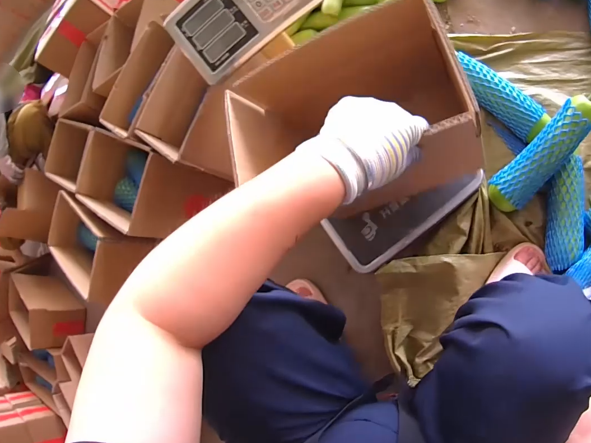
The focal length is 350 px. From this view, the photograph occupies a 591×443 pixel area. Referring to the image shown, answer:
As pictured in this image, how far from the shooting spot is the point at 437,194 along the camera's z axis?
561 millimetres

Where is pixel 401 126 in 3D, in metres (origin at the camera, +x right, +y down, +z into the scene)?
(0.089, -0.081, 0.274)

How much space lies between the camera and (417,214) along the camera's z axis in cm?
57.4

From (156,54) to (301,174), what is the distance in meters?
0.790

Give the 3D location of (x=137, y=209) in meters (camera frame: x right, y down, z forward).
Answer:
(-0.303, -0.016, 0.608)

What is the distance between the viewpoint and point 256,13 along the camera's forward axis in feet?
1.526

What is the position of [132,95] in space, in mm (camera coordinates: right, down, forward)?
(-447, -308, 794)

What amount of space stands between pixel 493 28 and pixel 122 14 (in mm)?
1020

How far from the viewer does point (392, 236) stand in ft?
1.926

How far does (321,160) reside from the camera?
25.4cm

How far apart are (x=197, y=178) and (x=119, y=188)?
0.295m

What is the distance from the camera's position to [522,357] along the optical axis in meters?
0.192

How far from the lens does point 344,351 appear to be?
432 millimetres

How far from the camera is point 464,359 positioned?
0.825 ft

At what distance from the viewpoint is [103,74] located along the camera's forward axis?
85.5 cm

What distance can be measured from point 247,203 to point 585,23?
0.855 metres

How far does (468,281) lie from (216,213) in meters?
0.488
